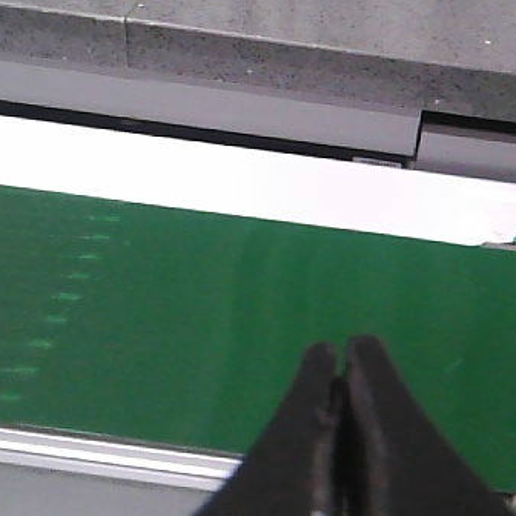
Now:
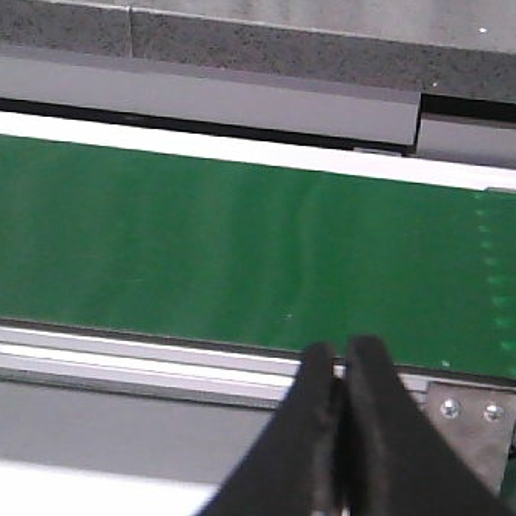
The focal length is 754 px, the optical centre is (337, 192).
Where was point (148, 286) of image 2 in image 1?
[142, 378]
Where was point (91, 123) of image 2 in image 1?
[87, 130]
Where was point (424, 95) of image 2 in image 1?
[425, 112]
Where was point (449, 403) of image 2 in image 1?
hidden
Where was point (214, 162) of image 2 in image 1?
[210, 214]
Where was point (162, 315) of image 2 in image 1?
[155, 415]
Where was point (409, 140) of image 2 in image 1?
[409, 151]
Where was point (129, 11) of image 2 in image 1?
[124, 22]
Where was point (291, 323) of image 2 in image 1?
hidden
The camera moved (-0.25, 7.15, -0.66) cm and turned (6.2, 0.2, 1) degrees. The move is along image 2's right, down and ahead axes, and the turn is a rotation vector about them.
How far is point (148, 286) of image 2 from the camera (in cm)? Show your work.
Match in image 1: (142, 378)
Lens distortion: small
Corrected for the turn = (142, 378) rotated by (-6.2, -0.2, -1) degrees = (137, 471)
Parallax in y = 471 - 286 = 185 px
Pixels from centre = 471 - 192 = 279 px
Depth = (focal length × move down - pixels from centre × move ahead) / parallax = (754 × 7.15 - 279 × (-0.66)) / 185 = (5391.1 - (-184.14)) / 185 = 5575.24 / 185 = 30.1 cm
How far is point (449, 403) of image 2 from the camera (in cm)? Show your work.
Match in image 1: hidden, so can't triangulate
Depth by eye ≈ 27.6 cm
